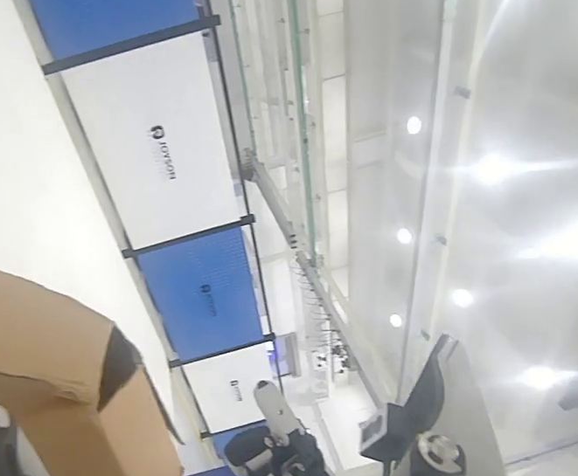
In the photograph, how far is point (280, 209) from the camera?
22.159 ft

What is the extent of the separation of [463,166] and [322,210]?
2162 mm

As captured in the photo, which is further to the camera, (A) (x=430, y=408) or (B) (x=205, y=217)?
(B) (x=205, y=217)

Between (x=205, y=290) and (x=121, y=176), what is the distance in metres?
1.183

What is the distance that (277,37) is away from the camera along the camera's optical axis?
553.6 cm

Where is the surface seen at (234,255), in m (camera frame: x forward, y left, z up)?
(3.513, 0.447, -0.141)

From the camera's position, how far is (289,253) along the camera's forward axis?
22.158ft

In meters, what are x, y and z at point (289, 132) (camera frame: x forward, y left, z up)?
(6.090, 0.008, 1.411)

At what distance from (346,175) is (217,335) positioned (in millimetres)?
3256

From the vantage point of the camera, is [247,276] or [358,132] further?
[358,132]

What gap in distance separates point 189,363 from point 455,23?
3.948 metres

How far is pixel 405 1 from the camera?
463.9 cm

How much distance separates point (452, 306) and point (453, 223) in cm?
116.6

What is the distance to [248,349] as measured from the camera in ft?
13.208

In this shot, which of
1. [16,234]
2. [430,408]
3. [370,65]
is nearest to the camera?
[430,408]

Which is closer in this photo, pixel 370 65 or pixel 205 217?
pixel 205 217

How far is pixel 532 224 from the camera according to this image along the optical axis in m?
4.922

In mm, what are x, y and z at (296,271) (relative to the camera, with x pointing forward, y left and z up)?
(6765, -124, -524)

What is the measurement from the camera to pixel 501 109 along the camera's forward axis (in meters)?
4.559

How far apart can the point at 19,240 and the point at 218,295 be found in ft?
11.259

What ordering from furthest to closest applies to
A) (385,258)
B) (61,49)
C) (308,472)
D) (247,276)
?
(385,258) → (247,276) → (61,49) → (308,472)

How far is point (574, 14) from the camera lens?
3.983 meters

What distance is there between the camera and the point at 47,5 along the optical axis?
2.682 m
